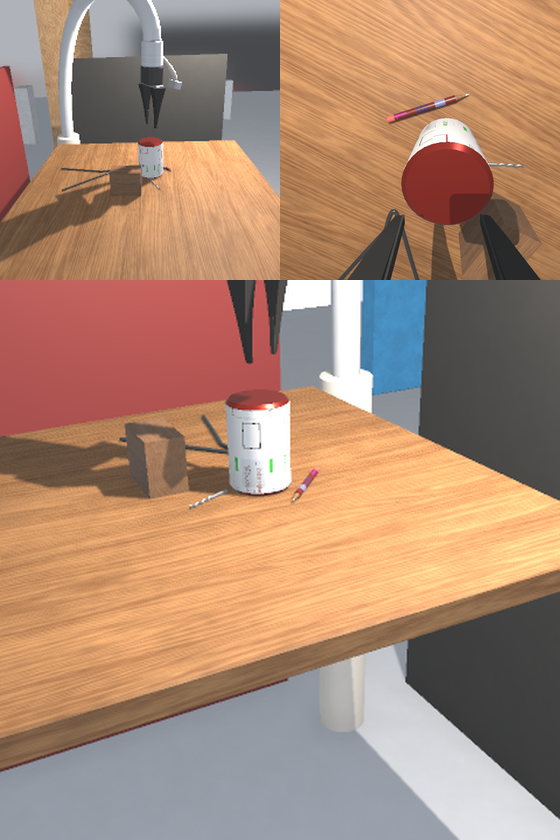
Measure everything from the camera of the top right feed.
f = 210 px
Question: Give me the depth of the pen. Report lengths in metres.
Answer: 0.247 m

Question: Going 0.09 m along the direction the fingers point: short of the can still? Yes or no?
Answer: No

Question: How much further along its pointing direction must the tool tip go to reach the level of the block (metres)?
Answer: 0.090 m

